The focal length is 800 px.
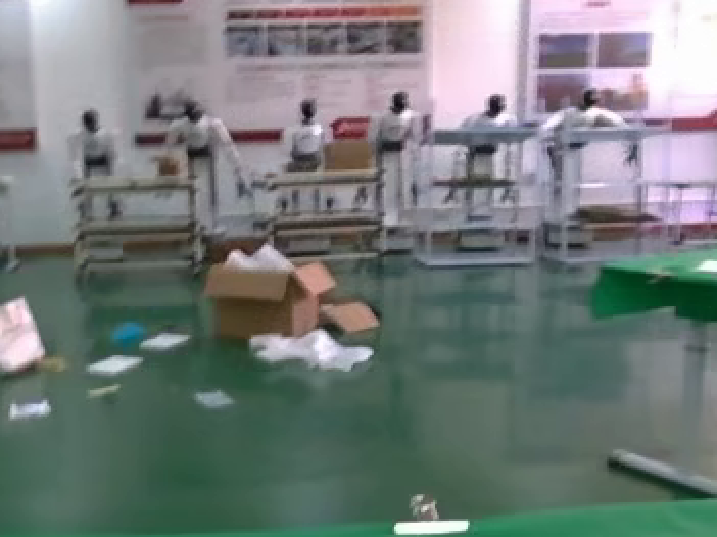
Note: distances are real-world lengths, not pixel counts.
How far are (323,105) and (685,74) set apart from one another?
156.00 inches

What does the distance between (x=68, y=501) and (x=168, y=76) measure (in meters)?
6.814

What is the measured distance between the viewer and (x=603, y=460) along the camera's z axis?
2.985 meters

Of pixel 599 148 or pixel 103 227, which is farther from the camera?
pixel 599 148

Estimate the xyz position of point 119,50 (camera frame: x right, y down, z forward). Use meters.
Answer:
(-2.571, -2.350, 8.539)

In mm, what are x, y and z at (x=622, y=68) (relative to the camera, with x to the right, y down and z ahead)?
(2815, -2152, 9339)

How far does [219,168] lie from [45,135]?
2.054 meters

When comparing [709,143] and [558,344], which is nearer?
[558,344]

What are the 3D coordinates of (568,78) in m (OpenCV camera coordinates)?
(2.243, -2.045, 9.269)

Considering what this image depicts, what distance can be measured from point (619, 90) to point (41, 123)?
20.726 ft

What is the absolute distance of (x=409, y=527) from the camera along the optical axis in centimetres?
83.6

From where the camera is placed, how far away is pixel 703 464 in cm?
291.7

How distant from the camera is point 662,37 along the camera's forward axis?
9.365 m

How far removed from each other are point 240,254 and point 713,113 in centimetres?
673.4

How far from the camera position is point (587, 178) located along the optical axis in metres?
8.541

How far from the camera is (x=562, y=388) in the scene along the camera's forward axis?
3.814m

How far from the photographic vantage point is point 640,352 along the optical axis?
174.06 inches

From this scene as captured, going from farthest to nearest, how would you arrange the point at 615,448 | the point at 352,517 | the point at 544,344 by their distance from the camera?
the point at 544,344 → the point at 615,448 → the point at 352,517

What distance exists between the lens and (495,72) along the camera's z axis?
9.217 metres

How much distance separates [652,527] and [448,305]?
15.686 ft

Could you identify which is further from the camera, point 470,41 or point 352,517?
point 470,41

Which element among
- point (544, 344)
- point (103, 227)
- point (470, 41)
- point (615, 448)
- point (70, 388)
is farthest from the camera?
point (470, 41)

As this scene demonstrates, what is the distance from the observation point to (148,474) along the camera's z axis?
2.795m
